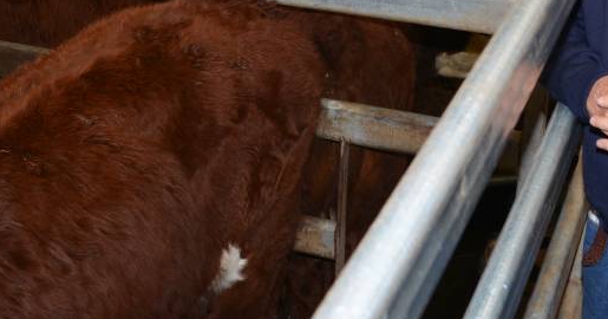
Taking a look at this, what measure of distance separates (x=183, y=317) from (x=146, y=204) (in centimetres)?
45

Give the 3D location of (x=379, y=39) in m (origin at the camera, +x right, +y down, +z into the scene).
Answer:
(0.27, -0.44, 3.91)

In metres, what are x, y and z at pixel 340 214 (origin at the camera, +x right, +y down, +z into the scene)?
(0.12, 0.18, 3.55)

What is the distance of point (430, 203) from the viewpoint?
39.9 inches

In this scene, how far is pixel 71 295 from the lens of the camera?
2.43 meters

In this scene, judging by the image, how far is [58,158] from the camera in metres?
2.49

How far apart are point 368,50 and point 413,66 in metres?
0.39

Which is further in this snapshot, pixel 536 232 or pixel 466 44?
pixel 466 44

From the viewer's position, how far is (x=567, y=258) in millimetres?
2377

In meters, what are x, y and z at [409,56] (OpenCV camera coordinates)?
(0.40, -0.40, 4.11)

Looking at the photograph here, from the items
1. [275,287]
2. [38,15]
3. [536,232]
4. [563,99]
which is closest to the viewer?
[536,232]

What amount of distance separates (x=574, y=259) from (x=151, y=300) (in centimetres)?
108

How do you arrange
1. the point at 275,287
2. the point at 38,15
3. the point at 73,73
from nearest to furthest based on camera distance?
1. the point at 73,73
2. the point at 275,287
3. the point at 38,15

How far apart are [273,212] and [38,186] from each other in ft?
2.90

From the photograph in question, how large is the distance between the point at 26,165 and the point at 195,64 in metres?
0.60

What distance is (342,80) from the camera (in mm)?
3764

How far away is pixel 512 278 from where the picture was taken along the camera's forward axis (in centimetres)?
139

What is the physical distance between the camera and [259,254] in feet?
10.3

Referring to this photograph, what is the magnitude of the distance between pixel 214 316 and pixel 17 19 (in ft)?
6.22

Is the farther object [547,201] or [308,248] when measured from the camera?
[308,248]

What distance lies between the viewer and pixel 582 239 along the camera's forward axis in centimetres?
272

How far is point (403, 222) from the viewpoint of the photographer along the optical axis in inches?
38.6

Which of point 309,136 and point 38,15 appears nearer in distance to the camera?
point 309,136
